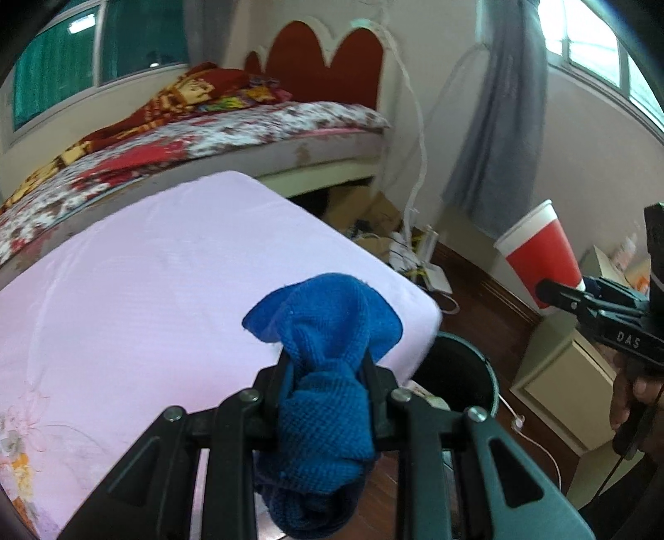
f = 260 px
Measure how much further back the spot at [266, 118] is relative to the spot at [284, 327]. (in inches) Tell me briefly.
21 inches, approximately.
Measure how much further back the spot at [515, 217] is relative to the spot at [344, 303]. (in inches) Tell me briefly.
18 inches, approximately.
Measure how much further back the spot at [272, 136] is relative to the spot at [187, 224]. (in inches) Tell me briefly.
11 inches, approximately.
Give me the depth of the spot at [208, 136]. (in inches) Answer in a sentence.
It's 21 inches away.
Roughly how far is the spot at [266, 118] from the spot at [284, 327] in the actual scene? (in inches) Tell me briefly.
Best guess: 30 inches.
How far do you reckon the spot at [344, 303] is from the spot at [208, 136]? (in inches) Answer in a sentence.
They're about 26 inches apart.
